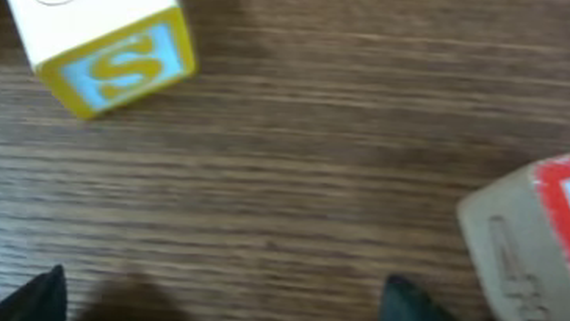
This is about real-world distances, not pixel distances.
* **the spot at pixel (356, 230) distance from the spot at pixel (328, 105):** 30 mm.
* **lens-to-spot at pixel (328, 105) distance:** 123 mm.
* **distance from camera to the spot at pixel (356, 230):** 115 mm.
* **estimated depth of the spot at pixel (461, 295):** 113 mm.
* **depth of the spot at pixel (152, 281):** 108 mm.
* **the spot at pixel (545, 121) depth (from camera):** 126 mm.
* **the spot at pixel (88, 99) depth:** 107 mm.
